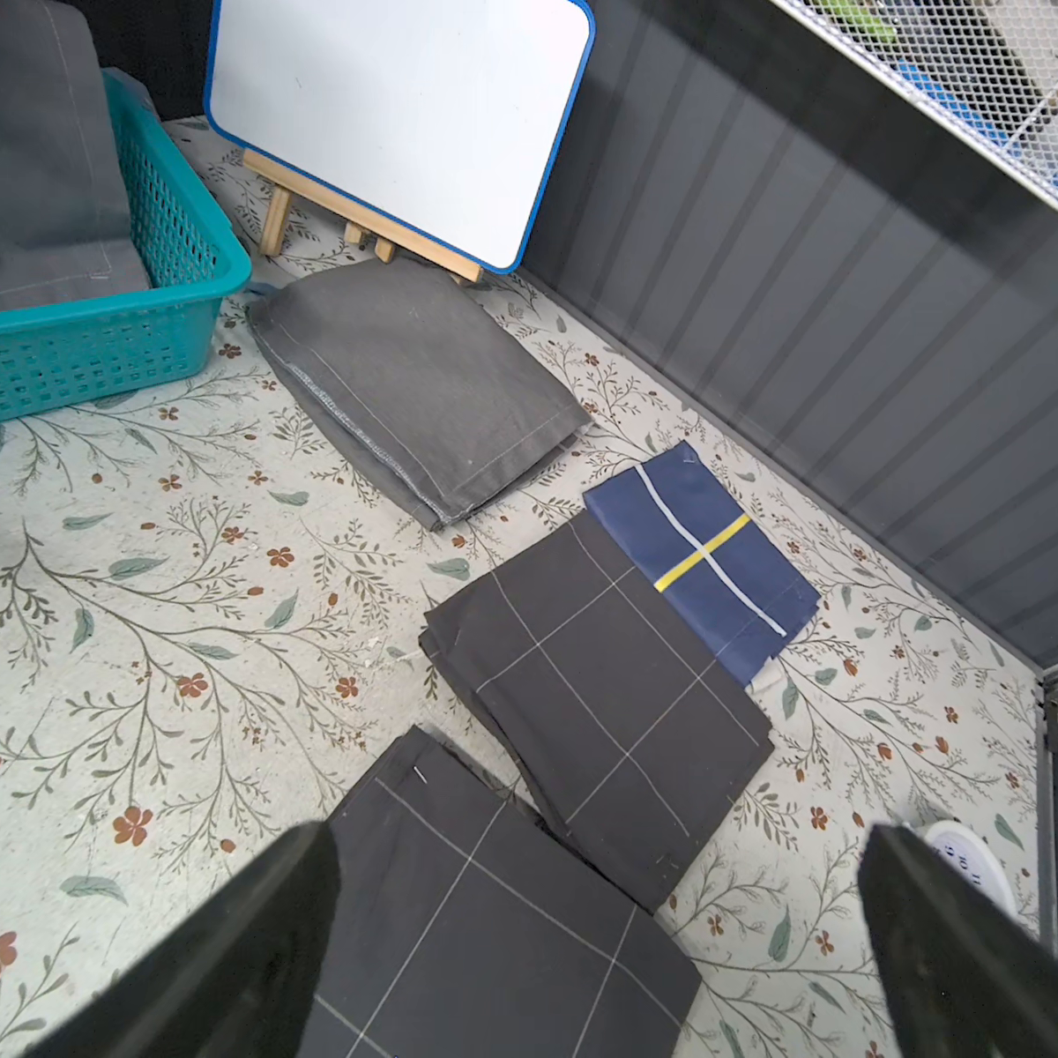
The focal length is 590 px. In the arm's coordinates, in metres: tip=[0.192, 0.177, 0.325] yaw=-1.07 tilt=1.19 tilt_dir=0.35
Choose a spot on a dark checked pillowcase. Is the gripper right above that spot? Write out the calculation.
Dark checked pillowcase: pixel (629, 729)
Spot straight below the gripper: (409, 988)
Gap right in the image ~ 0.123 m
Gap up in the image ~ 0.145 m
Image right, in the arm's axes = (cos(yaw), sin(yaw)) = (cos(-1.07), sin(-1.07)) = (0.480, -0.877)
Image up, in the arm's axes = (-sin(yaw), cos(yaw)) = (0.877, 0.480)
Move = gap right * image right + gap up * image up = 0.123 * (0.480, -0.877) + 0.145 * (0.877, 0.480) = (0.186, -0.038) m
Goal = tip + move = (0.192, 0.177) + (0.186, -0.038) = (0.378, 0.139) m
Distance to move = sqrt(0.186**2 + (-0.038)**2) = 0.190 m
Lined up (within 0.02 m)? 0.190 >= 0.02, so no
